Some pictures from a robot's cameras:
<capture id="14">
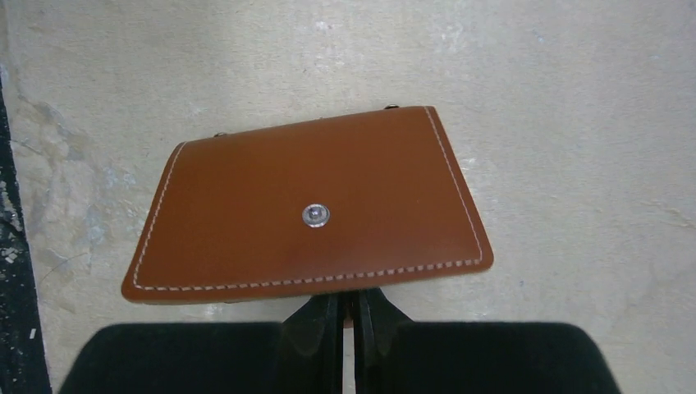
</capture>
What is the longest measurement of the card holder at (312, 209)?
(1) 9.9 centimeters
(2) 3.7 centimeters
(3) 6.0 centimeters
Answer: 1
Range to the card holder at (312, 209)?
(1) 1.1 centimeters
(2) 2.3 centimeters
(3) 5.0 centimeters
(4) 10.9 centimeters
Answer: 4
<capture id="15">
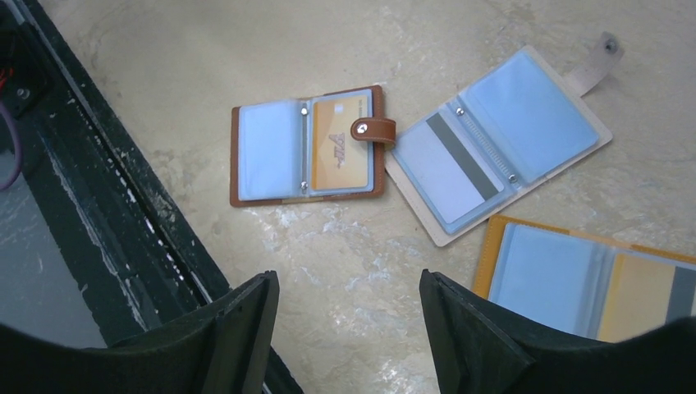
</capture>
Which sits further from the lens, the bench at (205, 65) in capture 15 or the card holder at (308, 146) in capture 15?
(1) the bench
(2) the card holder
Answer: 1
